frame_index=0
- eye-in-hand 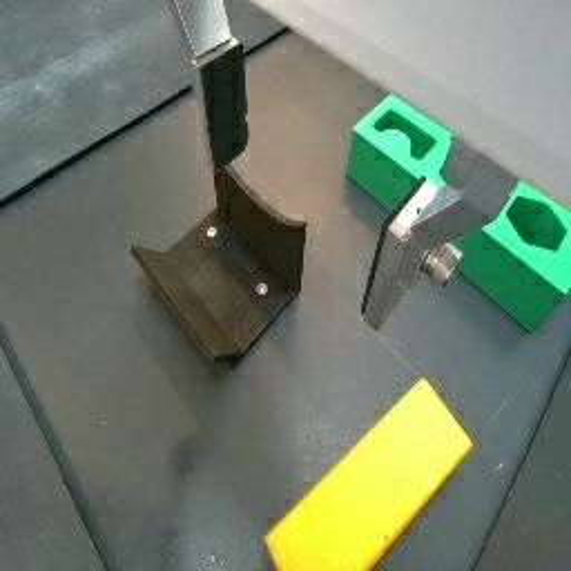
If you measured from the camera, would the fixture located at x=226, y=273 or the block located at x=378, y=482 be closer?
block
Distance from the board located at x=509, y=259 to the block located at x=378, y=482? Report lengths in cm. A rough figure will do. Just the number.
20
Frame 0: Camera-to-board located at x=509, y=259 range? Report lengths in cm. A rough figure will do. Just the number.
31
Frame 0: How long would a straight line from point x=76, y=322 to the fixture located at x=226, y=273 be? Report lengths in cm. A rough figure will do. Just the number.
14
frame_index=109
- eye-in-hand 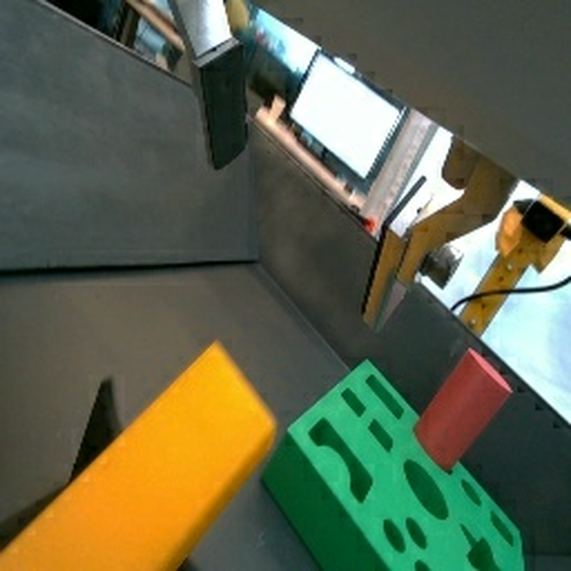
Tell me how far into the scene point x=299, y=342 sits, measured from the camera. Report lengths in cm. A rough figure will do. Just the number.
53
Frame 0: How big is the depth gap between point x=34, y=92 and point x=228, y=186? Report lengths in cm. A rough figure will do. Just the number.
6
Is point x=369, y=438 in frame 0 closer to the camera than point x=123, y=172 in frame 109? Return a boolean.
true
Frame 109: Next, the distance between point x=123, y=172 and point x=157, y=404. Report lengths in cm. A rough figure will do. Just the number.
30
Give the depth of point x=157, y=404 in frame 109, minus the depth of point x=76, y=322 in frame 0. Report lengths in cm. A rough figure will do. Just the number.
-15
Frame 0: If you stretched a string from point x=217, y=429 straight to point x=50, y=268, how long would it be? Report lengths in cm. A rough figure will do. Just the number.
22
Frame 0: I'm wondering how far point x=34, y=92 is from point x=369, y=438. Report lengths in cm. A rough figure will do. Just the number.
45
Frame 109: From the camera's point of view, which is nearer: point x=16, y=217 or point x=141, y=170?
point x=16, y=217
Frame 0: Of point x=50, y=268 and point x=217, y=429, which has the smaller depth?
point x=217, y=429
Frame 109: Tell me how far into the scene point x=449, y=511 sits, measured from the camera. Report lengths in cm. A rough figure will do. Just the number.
35
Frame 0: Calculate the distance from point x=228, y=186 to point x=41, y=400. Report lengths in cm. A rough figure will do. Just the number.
22
